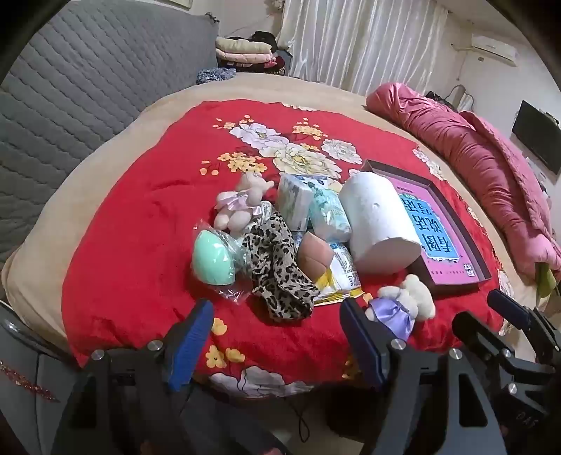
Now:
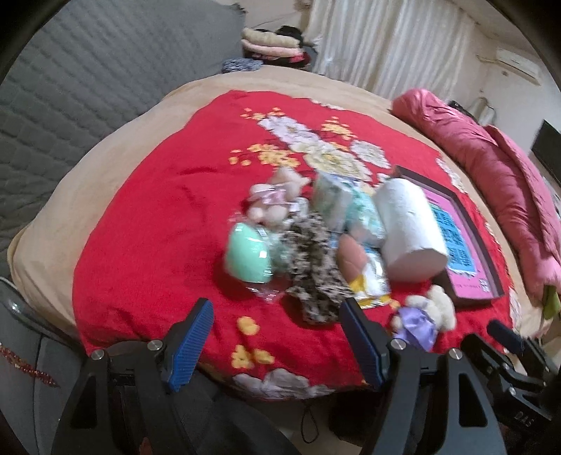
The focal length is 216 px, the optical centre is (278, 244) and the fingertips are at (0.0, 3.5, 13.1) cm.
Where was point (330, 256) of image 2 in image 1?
[290, 254]
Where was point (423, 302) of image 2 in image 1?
[397, 293]
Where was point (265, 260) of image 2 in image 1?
[228, 263]
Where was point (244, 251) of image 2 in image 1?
[207, 256]
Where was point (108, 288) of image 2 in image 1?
[93, 300]
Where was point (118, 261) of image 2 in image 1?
[100, 275]
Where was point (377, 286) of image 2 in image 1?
[345, 280]
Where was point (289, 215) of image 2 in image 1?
[253, 219]
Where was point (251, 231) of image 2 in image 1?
[214, 237]
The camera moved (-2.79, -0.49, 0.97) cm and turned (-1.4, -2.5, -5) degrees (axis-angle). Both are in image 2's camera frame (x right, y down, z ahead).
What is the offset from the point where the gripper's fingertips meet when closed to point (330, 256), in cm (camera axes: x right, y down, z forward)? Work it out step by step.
Same point in image 1: (290, 254)
Lens distortion: small
Without the rotation = (290, 254) rotated by (1.4, 2.5, 5) degrees = (299, 250)
Disparity in x = 299 − 330 = -31 px
Pixels from centre = 299 − 278 = 21 px
Depth = (focal length × move right − pixels from centre × move ahead) / disparity = (216 × (-2.79) − 21 × 0.97) / (-31) = (-602.64 − 20.37) / (-31) = -623.01 / (-31) = 20.1 cm
Right of the camera ≈ 5.0 cm
Down from the camera ≈ 1.2 cm
Offset = (right, down, depth) − fingertips = (5.0, 1.2, 20.1) − (0.0, 3.5, 13.1) = (5.0, -2.3, 7.0) cm
Would the fingertips close on that exact spot? no
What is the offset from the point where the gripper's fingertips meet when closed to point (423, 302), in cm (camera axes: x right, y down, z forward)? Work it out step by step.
Same point in image 1: (397, 293)
Lens distortion: too large to triangulate
Estimated depth ≈ 20.1 cm
Right of the camera ≈ 16.8 cm
Down from the camera ≈ 6.8 cm
Offset = (right, down, depth) − fingertips = (16.8, 6.8, 20.1) − (0.0, 3.5, 13.1) = (16.8, 3.3, 7.0) cm
Would the fingertips close on that exact spot? no
